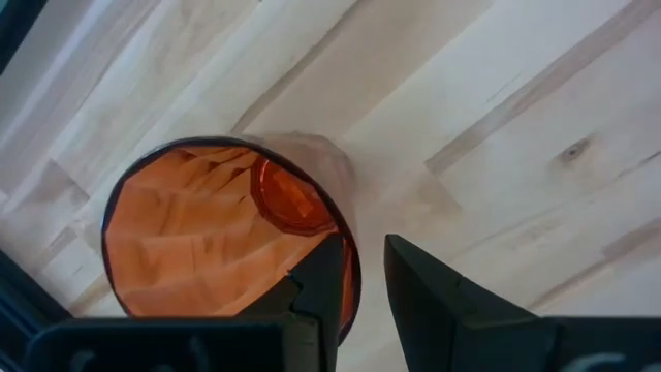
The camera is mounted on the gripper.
Tell me if pixel (x=635, y=249) is farther away than pixel (x=32, y=243). Format: JSON Answer: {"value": false}
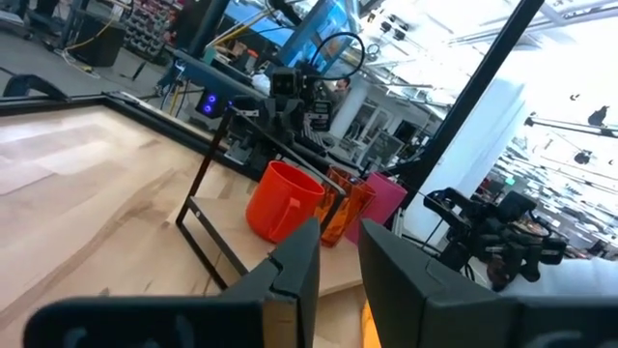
Tell me if pixel (x=111, y=216) is farther away than pixel (x=103, y=251). Format: JSON Answer: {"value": true}
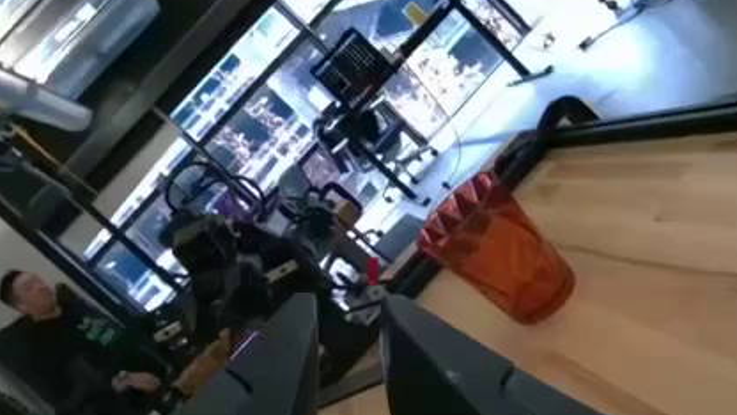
Tell me if pixel (x=36, y=54) is farther away than pixel (x=675, y=54). Format: JSON Answer: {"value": true}
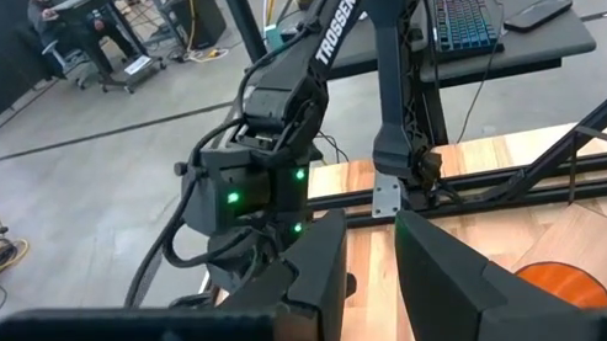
Tell me if pixel (x=9, y=174) is farther away than pixel (x=95, y=240). Format: JSON Answer: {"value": true}
